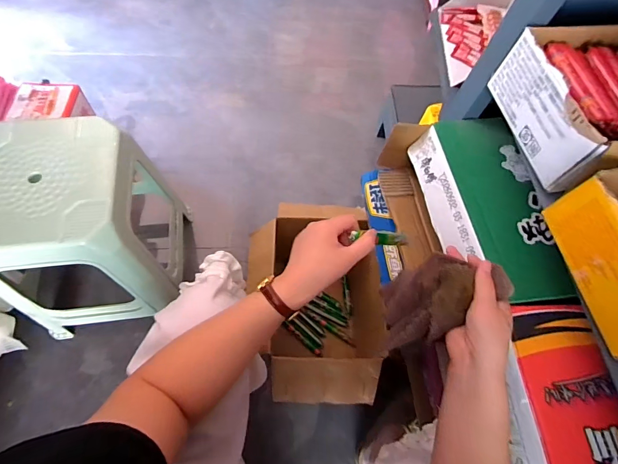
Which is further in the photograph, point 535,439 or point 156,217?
point 156,217

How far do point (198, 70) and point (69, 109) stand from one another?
0.549 meters

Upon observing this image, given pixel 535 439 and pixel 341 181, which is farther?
pixel 341 181

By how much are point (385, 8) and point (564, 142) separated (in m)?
1.562

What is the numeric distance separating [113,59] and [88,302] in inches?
34.19

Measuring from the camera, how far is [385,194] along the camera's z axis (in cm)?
78.2

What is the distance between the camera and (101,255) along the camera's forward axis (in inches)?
22.58

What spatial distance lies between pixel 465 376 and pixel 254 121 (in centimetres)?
98.6

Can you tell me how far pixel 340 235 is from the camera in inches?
17.88

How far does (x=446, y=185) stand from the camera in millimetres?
653

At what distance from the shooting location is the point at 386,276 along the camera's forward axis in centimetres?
70.8

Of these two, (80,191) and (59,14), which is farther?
(59,14)

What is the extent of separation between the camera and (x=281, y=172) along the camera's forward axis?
1127 millimetres

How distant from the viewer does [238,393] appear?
0.499 meters

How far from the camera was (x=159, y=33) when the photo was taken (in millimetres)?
1384

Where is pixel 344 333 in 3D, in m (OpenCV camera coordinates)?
(0.092, 0.270, 0.950)

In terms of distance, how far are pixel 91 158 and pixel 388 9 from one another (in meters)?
1.635

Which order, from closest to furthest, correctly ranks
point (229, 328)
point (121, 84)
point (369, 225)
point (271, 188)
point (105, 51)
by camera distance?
point (229, 328) < point (369, 225) < point (271, 188) < point (121, 84) < point (105, 51)

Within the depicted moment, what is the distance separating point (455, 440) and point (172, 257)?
0.692 meters

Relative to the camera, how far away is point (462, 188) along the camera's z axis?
626 mm

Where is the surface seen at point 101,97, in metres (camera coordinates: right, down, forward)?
(-0.735, -0.475, 1.200)

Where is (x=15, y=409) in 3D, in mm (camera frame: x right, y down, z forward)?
(-700, 423, 797)

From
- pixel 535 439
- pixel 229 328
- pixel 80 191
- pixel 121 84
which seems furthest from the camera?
pixel 121 84
